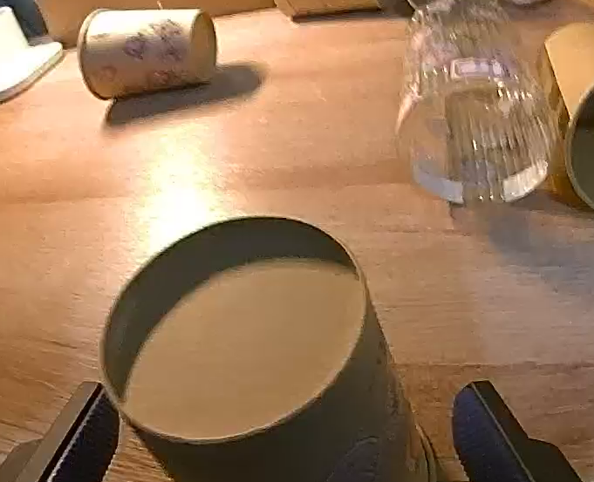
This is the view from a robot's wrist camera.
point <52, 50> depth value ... 50.0 cm
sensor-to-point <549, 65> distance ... 21.6 cm
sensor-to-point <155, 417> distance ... 8.5 cm
